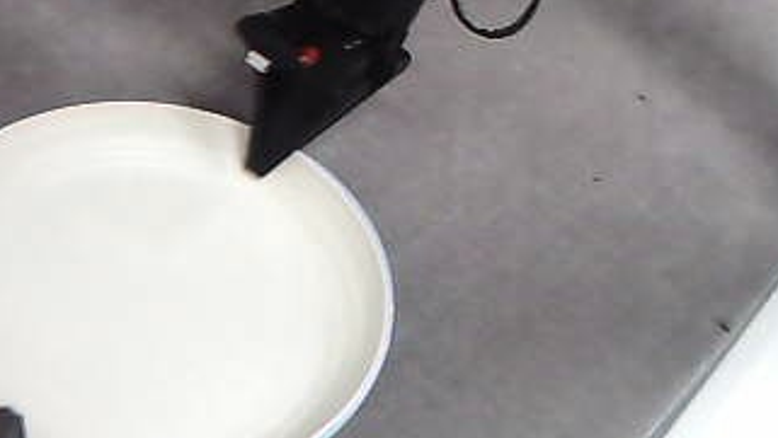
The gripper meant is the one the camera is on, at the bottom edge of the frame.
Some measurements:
1. How far ahead along the tool axis is the white plate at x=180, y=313 from the TCP? Give it in m. Round it. Answer in JSON.
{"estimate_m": 0.34}
2. Is the white plate on the gripper's right or left side? Answer in JSON.
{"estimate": "left"}
